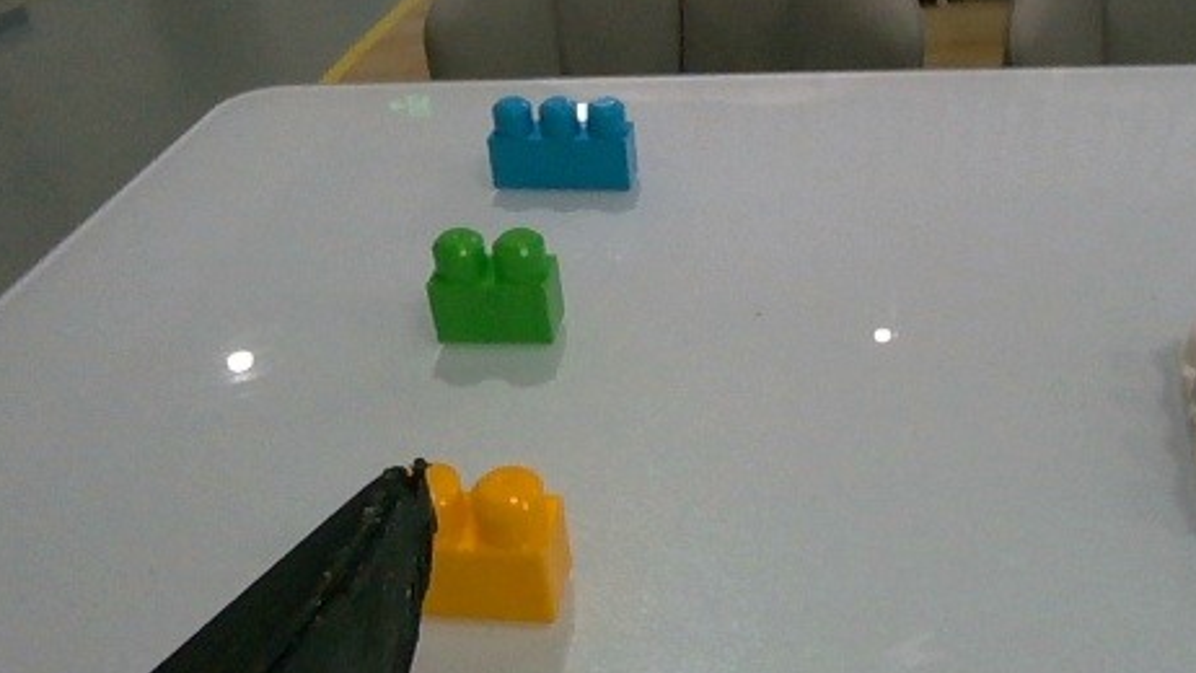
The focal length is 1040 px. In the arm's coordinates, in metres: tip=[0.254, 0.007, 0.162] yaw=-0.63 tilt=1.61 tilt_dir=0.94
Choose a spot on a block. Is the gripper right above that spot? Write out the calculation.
Block: at (495, 542)
Going straight down, the gripper lands: below the picture
Error right in the picture ≈ -0.089 m
Error up in the picture ≈ 0.201 m
Picture right, in the arm's axes = (cos(yaw), sin(yaw)) = (cos(-0.63), sin(-0.63)) = (0.808, -0.589)
Picture up, in the arm's axes = (-sin(yaw), cos(yaw)) = (0.589, 0.808)
Move = error right × picture right + error up × picture up = -0.089 × (0.808, -0.589) + 0.201 × (0.589, 0.808) = (0.046, 0.215) m
Goal = tip + move = (0.254, 0.007) + (0.046, 0.215) = (0.300, 0.222) m
Distance to move = √(0.046² + 0.215²) = 0.220 m
Lined up (within 0.02 m)? 0.220 ≥ 0.02, so no
